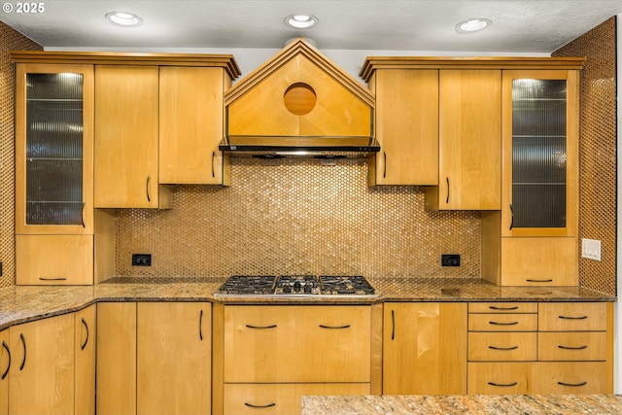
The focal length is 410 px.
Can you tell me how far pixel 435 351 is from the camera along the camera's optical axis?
2.43 m

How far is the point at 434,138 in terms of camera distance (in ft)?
9.02

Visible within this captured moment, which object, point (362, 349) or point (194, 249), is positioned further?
point (194, 249)

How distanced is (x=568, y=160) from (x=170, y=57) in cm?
269

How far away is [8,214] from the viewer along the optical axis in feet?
8.63

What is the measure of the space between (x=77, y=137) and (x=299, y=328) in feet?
6.19

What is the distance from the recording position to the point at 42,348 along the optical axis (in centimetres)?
208

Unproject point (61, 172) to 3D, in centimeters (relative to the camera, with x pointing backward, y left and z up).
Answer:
(-269, 162, 23)

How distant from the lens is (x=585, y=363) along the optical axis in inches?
95.9

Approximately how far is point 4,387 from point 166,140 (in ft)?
5.16

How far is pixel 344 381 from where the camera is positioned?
239cm

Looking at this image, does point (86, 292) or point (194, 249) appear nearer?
point (86, 292)

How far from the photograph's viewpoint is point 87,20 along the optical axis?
8.50ft

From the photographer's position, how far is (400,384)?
2.42 metres

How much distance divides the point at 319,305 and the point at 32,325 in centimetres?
147

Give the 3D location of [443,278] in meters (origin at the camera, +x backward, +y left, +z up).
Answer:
(-3.06, -0.98, -0.53)

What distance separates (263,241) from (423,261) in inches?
47.1

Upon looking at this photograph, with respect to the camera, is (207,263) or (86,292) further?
(207,263)

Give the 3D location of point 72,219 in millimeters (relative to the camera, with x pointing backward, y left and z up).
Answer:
(-2693, 1556, -76)

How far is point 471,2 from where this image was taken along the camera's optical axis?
236cm

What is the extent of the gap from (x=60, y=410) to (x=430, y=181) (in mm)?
2507
